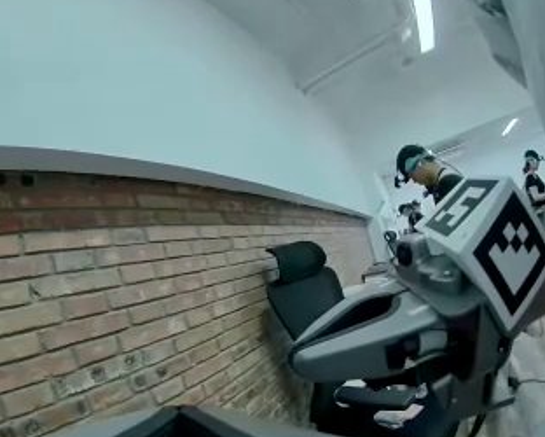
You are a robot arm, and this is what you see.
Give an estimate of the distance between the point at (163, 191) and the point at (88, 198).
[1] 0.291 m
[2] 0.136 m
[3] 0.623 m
1

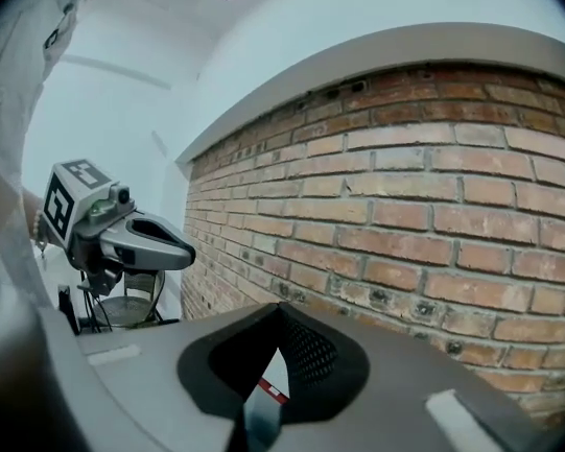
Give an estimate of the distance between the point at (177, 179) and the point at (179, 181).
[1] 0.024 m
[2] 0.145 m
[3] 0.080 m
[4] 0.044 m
1

